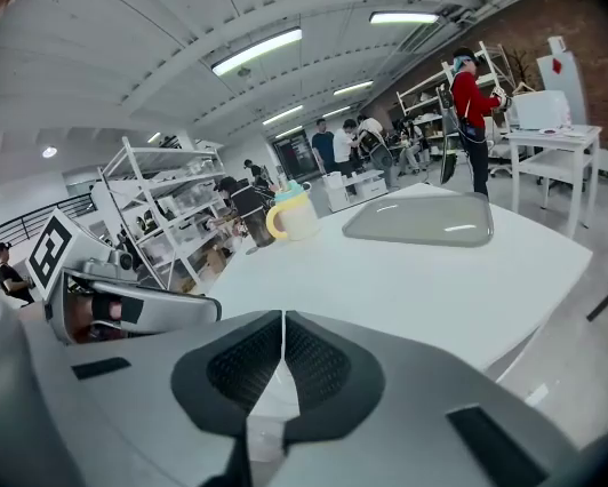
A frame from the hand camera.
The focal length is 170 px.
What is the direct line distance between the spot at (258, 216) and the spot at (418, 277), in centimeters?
51 cm
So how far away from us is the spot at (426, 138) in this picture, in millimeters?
3188 mm
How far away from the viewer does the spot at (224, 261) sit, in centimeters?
221 cm
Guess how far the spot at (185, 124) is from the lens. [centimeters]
265 cm
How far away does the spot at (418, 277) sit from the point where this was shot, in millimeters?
263 mm
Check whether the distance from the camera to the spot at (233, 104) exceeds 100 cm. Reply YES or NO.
YES
